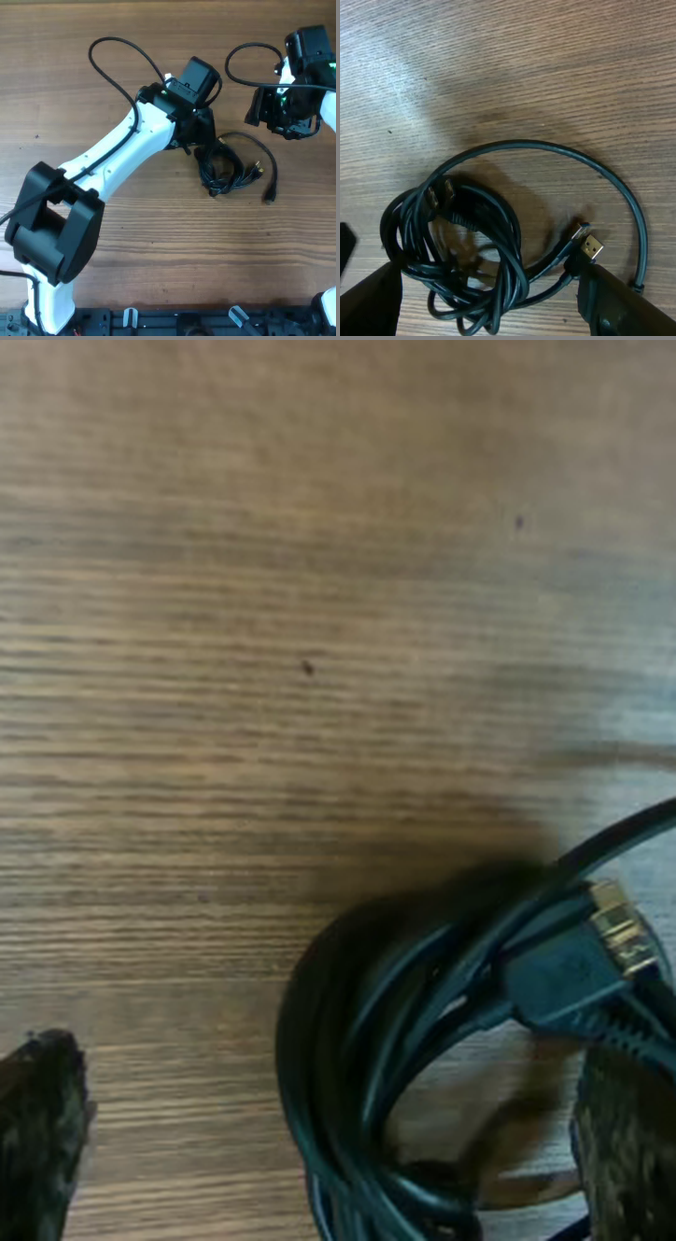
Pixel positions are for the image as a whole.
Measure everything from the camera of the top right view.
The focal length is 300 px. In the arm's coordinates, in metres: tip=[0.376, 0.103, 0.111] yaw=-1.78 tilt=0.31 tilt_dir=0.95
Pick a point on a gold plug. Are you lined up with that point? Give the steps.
Gold plug: pixel (592, 247)
Where the gripper would land: (546, 167)
Error right in the picture ≈ 0.036 m
Error up in the picture ≈ -0.052 m
Picture right, in the arm's axes = (cos(yaw), sin(yaw)) = (cos(-1.78), sin(-1.78)) = (-0.208, -0.978)
Picture up, in the arm's axes = (-sin(yaw), cos(yaw)) = (0.978, -0.208)
Move = error right * picture right + error up * picture up = 0.036 * (-0.208, -0.978) + (-0.052) * (0.978, -0.208) = (-0.058, -0.024) m
Goal = tip + move = (0.376, 0.103) + (-0.058, -0.024) = (0.318, 0.079) m
Distance to move = sqrt((-0.058)^2 + (-0.024)^2) = 0.063 m
Lined up (within 0.02 m)? 0.063 >= 0.02, so no
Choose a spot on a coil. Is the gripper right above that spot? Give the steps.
Coil: pixel (466, 238)
Where the gripper would land: (546, 167)
Error right in the picture ≈ -0.060 m
Error up in the picture ≈ -0.067 m
Picture right, in the arm's axes = (cos(yaw), sin(yaw)) = (cos(-1.78), sin(-1.78)) = (-0.208, -0.978)
Picture up, in the arm's axes = (-sin(yaw), cos(yaw)) = (0.978, -0.208)
Move = error right * picture right + error up * picture up = -0.060 * (-0.208, -0.978) + (-0.067) * (0.978, -0.208) = (-0.053, 0.073) m
Goal = tip + move = (0.376, 0.103) + (-0.053, 0.073) = (0.323, 0.176) m
Distance to move = sqrt((-0.053)^2 + 0.073^2) = 0.090 m
Lined up (within 0.02 m)? 0.090 >= 0.02, so no
